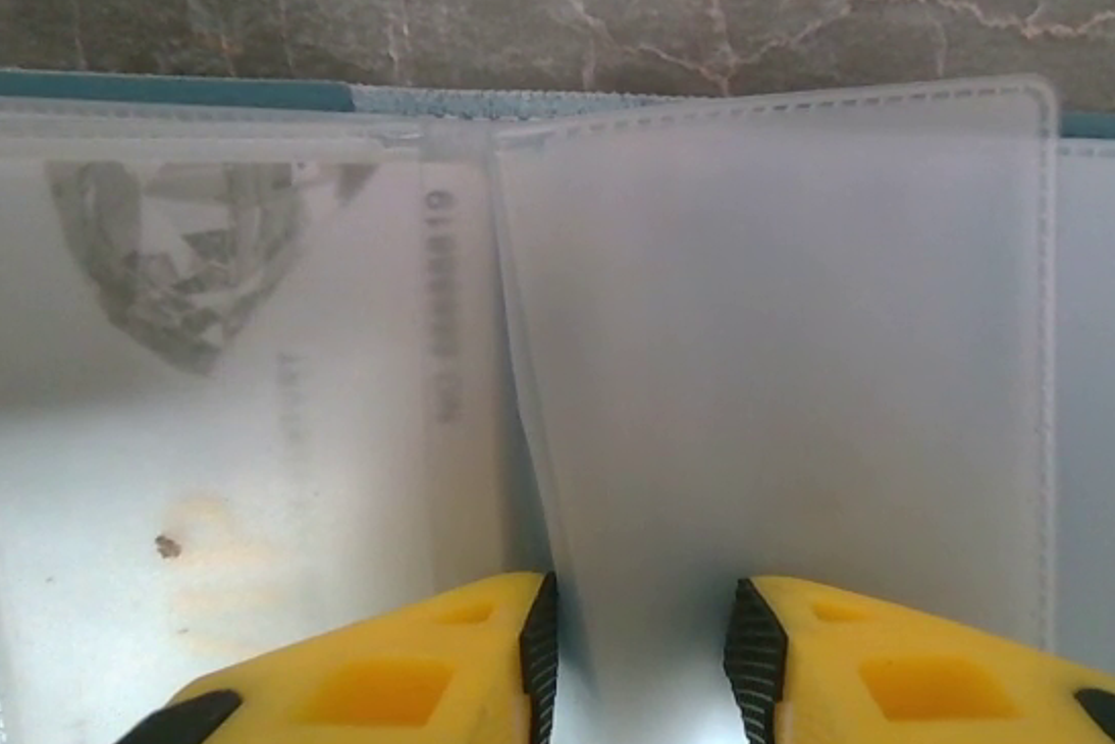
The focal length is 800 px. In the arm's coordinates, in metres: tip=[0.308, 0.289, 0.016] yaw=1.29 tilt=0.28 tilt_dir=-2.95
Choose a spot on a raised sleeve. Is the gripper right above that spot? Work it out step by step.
Raised sleeve: pixel (789, 369)
Going straight down, the gripper lands at: (657, 603)
Offset right in the picture ~ 0.014 m
Offset up in the picture ~ 0.031 m
Picture right, in the arm's axes = (cos(yaw), sin(yaw)) = (cos(1.29), sin(1.29)) = (0.277, 0.961)
Picture up, in the arm's axes = (-sin(yaw), cos(yaw)) = (-0.961, 0.277)
Move = offset right * picture right + offset up * picture up = 0.014 * (0.277, 0.961) + 0.031 * (-0.961, 0.277) = (-0.026, 0.022) m
Goal = tip + move = (0.308, 0.289) + (-0.026, 0.022) = (0.282, 0.311) m
Distance to move = sqrt((-0.026)**2 + 0.022**2) = 0.034 m
Lined up (within 0.02 m)? 0.034 >= 0.02, so no
